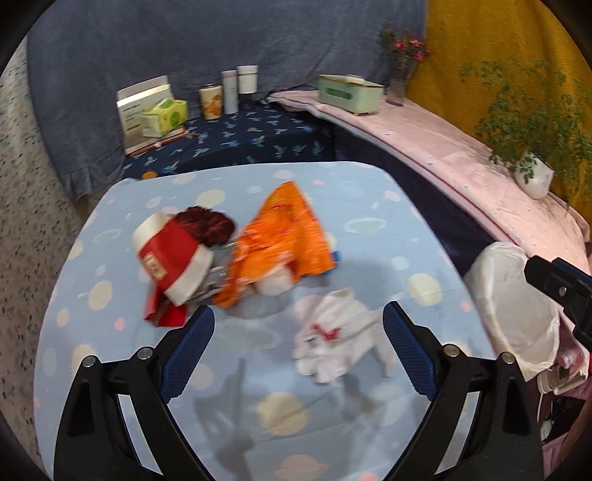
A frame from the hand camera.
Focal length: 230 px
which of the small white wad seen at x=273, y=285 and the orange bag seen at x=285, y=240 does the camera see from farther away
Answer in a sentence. In terms of distance to the camera, between the small white wad seen at x=273, y=285 and the orange bag seen at x=285, y=240 the larger belongs to the small white wad.
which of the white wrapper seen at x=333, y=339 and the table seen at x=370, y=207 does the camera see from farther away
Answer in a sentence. In terms of distance to the camera, between the white wrapper seen at x=333, y=339 and the table seen at x=370, y=207 the larger belongs to the table.
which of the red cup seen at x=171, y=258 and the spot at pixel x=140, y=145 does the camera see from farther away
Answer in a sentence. In terms of distance to the camera, between the red cup seen at x=171, y=258 and the spot at pixel x=140, y=145 the larger belongs to the spot at pixel x=140, y=145.
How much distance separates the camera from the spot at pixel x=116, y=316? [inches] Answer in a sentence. The spot at pixel x=116, y=316 lies at roughly 8.2 in from the camera.
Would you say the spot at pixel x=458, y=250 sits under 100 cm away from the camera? yes
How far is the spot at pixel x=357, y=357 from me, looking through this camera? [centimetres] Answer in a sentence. The spot at pixel x=357, y=357 sits 20.3 cm from the camera.
